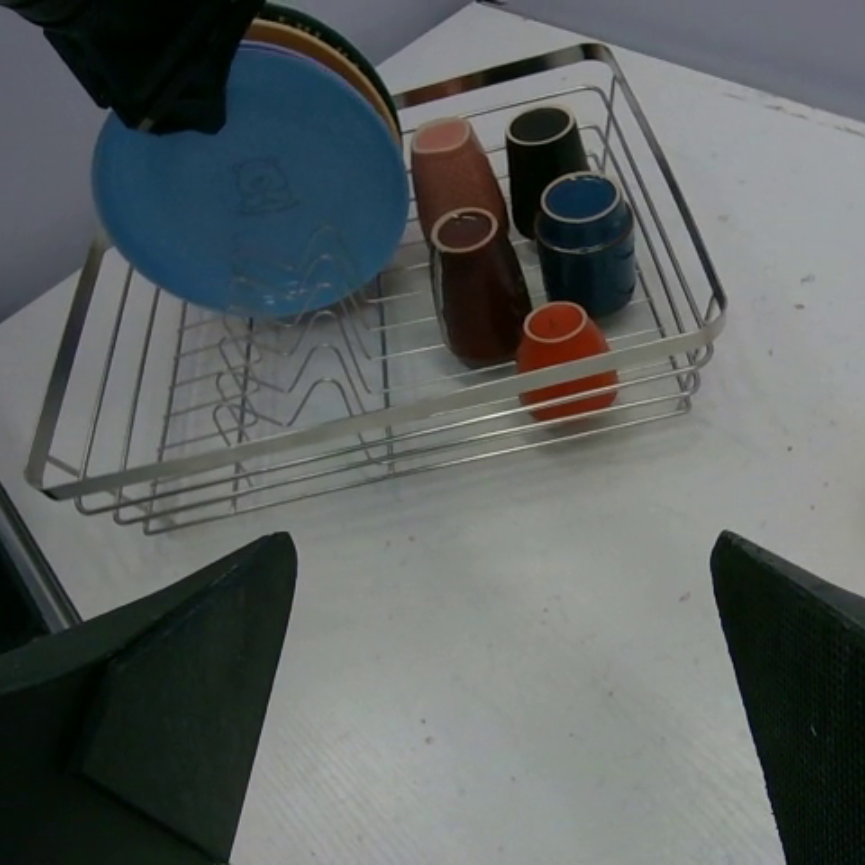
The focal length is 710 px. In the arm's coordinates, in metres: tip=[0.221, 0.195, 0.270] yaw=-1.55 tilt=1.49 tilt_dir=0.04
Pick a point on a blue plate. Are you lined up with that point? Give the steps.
Blue plate: pixel (271, 215)
Spot straight below the gripper: (600, 764)
Offset right in the picture ~ -0.193 m
Offset up in the picture ~ 0.341 m
Picture right, in the arm's axes = (cos(yaw), sin(yaw)) = (cos(-1.55), sin(-1.55)) = (0.021, -1.000)
Picture up, in the arm's axes = (-sin(yaw), cos(yaw)) = (1.000, 0.021)
Move = offset right * picture right + offset up * picture up = -0.193 * (0.021, -1.000) + 0.341 * (1.000, 0.021) = (0.337, 0.200) m
New position = tip + move = (0.221, 0.195) + (0.337, 0.200) = (0.558, 0.395) m
Length of the move = sqrt(0.337**2 + 0.200**2) = 0.392 m
Lined up (within 0.02 m)? 0.392 >= 0.02, so no
